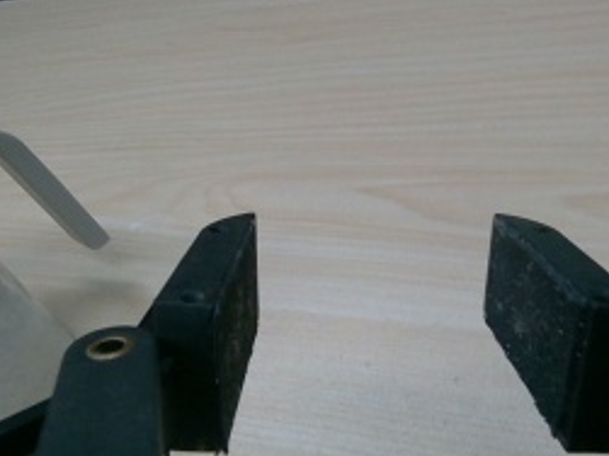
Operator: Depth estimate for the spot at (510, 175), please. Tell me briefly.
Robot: Relative to the camera, the spot at (510, 175) sits at a depth of 22.7 cm.
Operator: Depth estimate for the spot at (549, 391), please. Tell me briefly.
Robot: Relative to the camera, the spot at (549, 391) sits at a depth of 7.8 cm.
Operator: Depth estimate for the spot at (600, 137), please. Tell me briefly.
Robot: Relative to the camera, the spot at (600, 137) sits at a depth of 22.9 cm.
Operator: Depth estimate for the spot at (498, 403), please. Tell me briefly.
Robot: Relative to the camera, the spot at (498, 403) sits at a depth of 16.1 cm.
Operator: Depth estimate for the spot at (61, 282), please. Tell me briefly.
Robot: Relative to the camera, the spot at (61, 282) sits at a depth of 25.4 cm.
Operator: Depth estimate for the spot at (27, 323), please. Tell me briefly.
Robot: Relative to the camera, the spot at (27, 323) sits at a depth of 19.2 cm.
